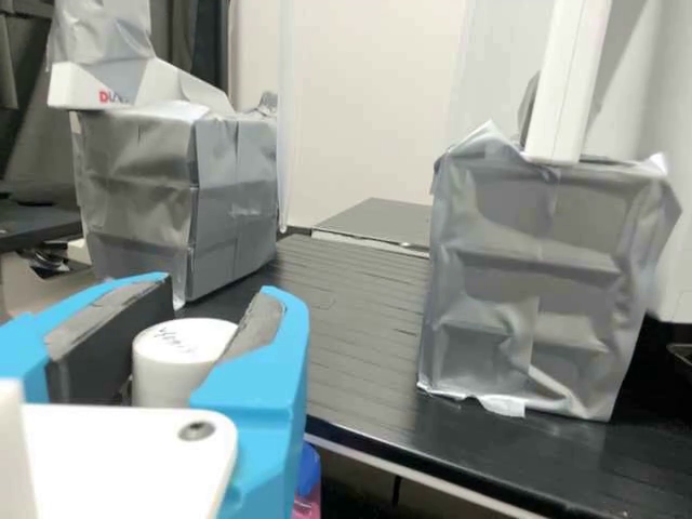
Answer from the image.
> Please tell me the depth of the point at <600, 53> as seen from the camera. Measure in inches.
Roughly 7.1 in.
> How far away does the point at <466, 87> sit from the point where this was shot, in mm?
About 512 mm.
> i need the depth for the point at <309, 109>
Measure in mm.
1230 mm from the camera.
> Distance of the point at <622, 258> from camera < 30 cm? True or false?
True
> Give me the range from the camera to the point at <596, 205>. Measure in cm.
18.8 cm or so.
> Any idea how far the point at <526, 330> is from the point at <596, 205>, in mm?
Just about 60 mm.
